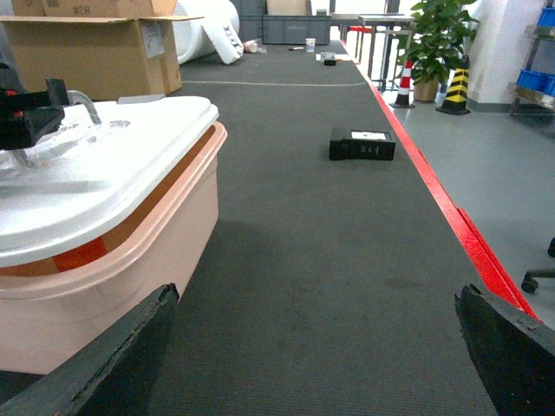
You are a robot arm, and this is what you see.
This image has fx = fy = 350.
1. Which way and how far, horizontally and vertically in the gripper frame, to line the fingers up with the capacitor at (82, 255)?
left 13.3 cm; down 5.7 cm
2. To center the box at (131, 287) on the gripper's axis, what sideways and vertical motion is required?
left 12.2 cm; down 10.2 cm
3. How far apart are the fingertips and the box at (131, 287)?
19.6 cm
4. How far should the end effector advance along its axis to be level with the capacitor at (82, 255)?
9.3 cm
